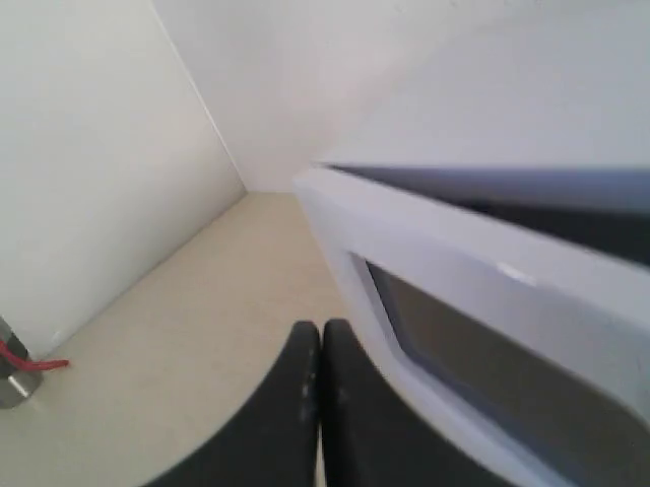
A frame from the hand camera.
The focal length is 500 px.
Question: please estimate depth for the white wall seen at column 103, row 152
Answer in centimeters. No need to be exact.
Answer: 89 centimeters

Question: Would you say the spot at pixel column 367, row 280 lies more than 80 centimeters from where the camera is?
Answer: no

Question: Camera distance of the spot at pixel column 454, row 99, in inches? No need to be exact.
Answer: 18 inches

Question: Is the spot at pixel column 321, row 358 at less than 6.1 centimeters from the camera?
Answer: no

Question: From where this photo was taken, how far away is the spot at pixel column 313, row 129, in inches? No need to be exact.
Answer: 34 inches

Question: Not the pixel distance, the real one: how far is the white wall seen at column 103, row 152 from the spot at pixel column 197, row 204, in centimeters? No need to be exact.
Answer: 21 centimeters

